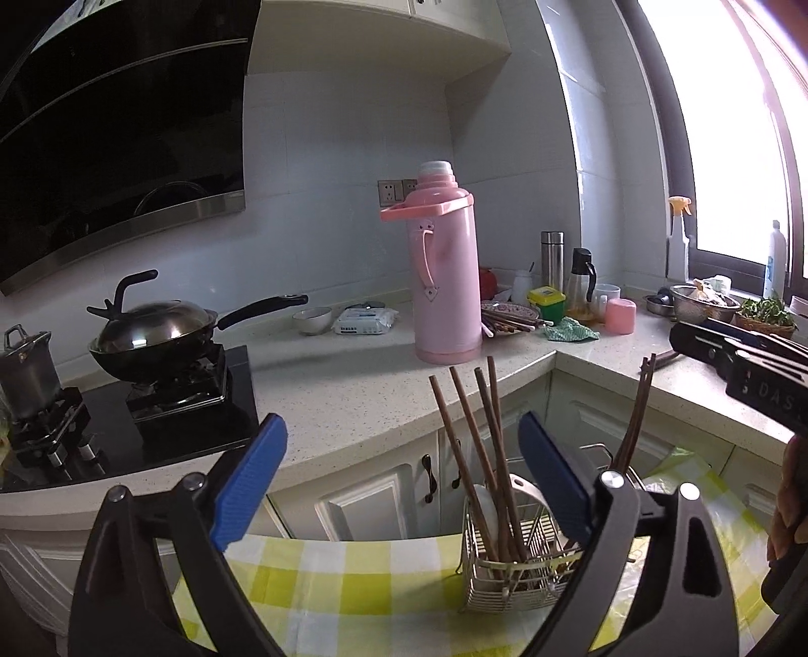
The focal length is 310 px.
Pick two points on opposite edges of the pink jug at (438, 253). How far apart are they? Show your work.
True size ≈ 35.8 cm
Edges: (418, 174), (466, 361)
Apparent size = √((466 − 418)² + (361 − 174)²) = 193 px
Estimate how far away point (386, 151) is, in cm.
90.7
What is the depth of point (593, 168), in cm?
67.3
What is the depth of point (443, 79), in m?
0.86
